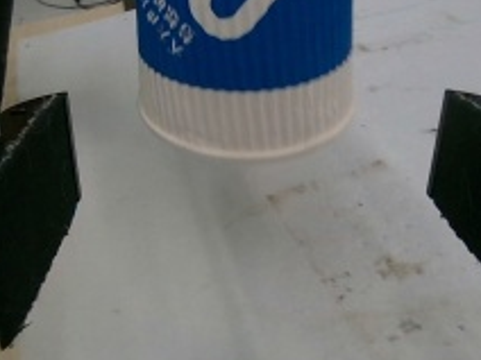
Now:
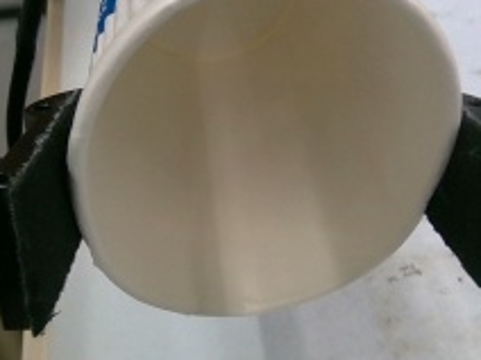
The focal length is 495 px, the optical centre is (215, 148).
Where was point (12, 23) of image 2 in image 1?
out of view
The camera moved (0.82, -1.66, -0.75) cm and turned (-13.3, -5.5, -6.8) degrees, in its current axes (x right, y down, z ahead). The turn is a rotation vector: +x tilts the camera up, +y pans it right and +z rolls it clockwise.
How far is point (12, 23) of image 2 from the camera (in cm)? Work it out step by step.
Match in image 1: out of view, so can't triangulate
Depth by eye ≈ 145.7 cm
